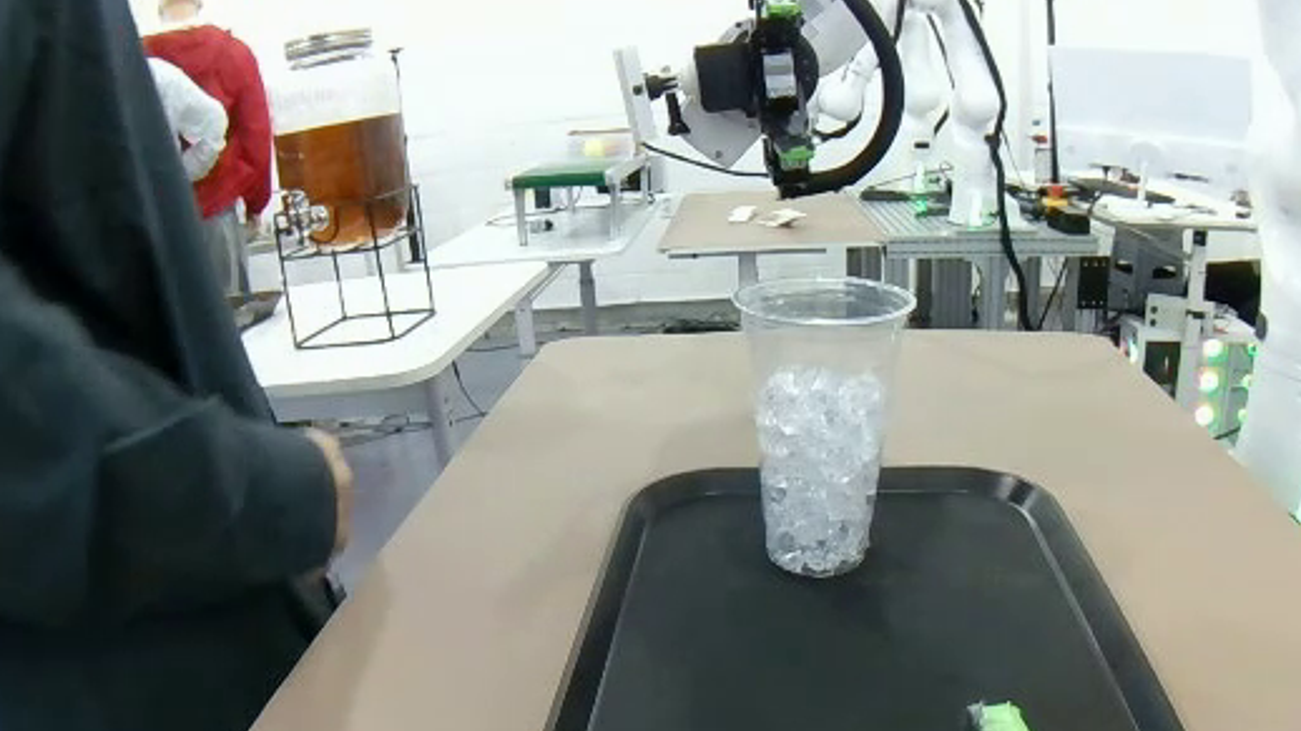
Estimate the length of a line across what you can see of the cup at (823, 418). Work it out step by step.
Real span ≈ 15.9 cm
Edges: (823, 280), (823, 576)
Apparent span = 576 - 280 = 296 px
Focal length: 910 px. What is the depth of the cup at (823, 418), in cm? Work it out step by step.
Distance from the camera = focal length * real span / apparent span = 910 * 15.9 / 296 = 48.9 cm
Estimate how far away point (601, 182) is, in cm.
234.4
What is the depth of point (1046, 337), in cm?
86.7
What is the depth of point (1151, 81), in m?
2.009
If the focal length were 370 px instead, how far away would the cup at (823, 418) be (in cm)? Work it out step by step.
Distance from the camera = focal length * real span / apparent span = 370 * 15.9 / 296 = 19.9 cm
